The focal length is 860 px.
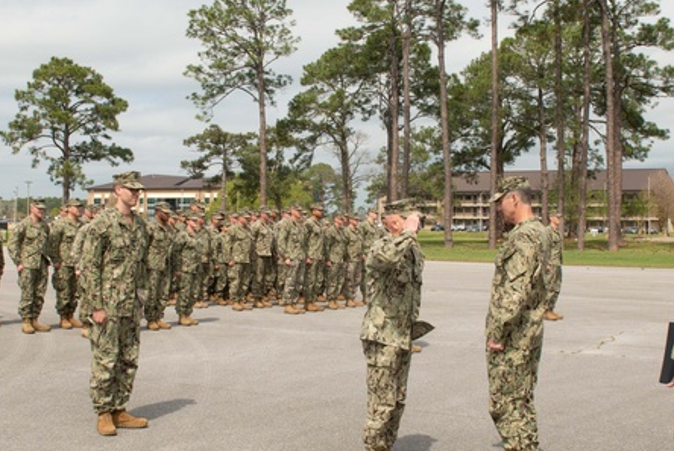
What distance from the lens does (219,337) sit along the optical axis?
12767 mm

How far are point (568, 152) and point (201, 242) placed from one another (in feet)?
165

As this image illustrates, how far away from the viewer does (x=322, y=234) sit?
1665 cm

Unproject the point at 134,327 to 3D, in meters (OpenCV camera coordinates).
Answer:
(-1.74, 0.87, 7.42)

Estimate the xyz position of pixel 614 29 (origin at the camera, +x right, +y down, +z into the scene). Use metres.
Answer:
(14.35, -10.15, 44.34)

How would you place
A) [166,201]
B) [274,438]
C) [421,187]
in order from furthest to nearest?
[421,187]
[166,201]
[274,438]

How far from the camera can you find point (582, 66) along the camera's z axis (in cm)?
4955

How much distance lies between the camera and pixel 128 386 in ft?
23.5

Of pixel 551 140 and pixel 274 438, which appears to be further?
pixel 551 140

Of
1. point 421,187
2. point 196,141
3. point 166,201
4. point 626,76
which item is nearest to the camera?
point 166,201

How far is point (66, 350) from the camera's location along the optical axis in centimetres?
1156

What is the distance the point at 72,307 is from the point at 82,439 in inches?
308

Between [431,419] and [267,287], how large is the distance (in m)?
10.7

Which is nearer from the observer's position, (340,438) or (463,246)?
(340,438)

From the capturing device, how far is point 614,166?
136 feet

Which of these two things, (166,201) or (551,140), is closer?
(166,201)

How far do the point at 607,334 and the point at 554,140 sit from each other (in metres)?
44.3

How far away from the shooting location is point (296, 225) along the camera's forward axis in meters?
16.6

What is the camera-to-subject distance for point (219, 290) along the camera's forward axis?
18.6 m

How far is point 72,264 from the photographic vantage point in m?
13.7

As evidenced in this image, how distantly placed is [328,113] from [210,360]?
45041mm

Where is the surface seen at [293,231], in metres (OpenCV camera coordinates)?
(-0.82, 0.11, 16.34)

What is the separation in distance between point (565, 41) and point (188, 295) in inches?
1584
